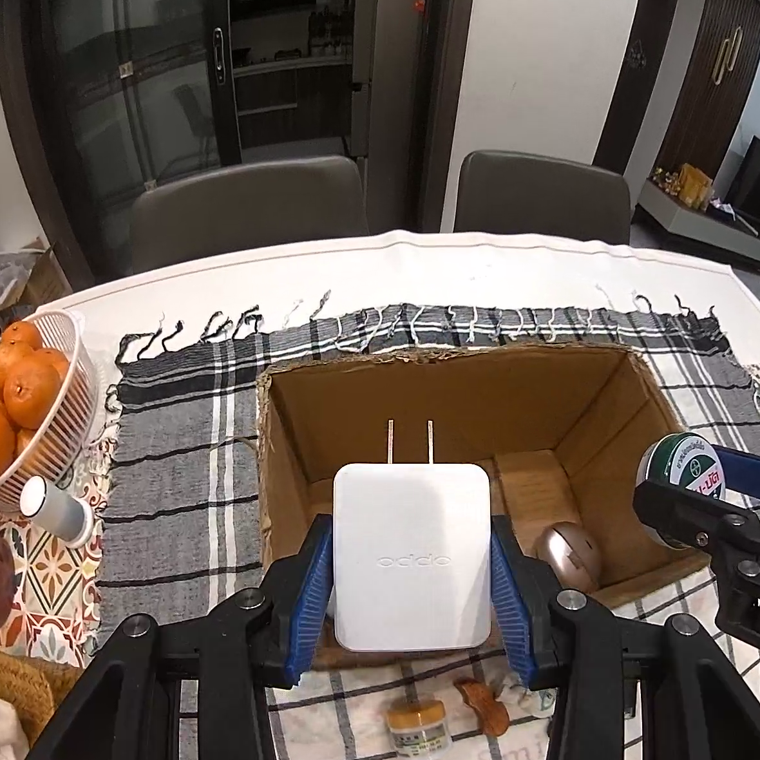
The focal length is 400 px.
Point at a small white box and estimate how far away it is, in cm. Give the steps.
Pixel: (408, 527)
Edges: (333, 557), (489, 557)
Span in pixels = 489 - 333 = 156 px
Actual span: about 4.1 cm
Distance = focal length * actual span / span in pixels = 400 * 4.1 / 156 = 10.5 cm
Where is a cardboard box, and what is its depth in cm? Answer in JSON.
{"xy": [559, 425], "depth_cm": 30.7}
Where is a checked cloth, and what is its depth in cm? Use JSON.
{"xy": [183, 532], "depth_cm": 28.8}
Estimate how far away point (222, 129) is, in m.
0.939
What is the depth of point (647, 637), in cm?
6.5
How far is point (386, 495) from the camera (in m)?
0.106
